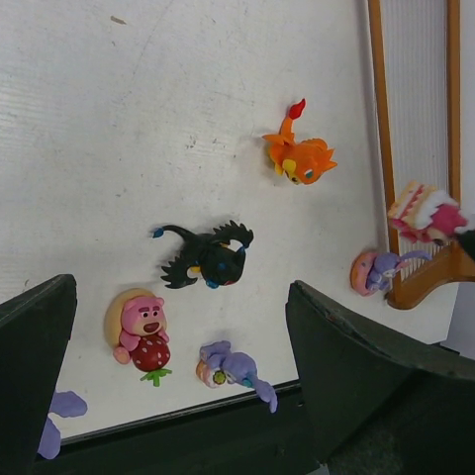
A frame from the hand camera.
To get to the orange toy located at (304,160) in this view, which way must the black toy located at (207,254) slide, left or right?
Answer:
right
To place the purple bunny toy located at (237,365) at the orange toy located at (304,160), would a person move it down or up in the picture?
Answer:
up
Holding the purple bunny toy located at (237,365) in place, would the gripper need a rightward shift to come in line with it? (yes/no)
Answer:
yes
With respect to the orange toy located at (304,160), does the black toy located at (207,254) appear down or up in the frame?
Answer:
down
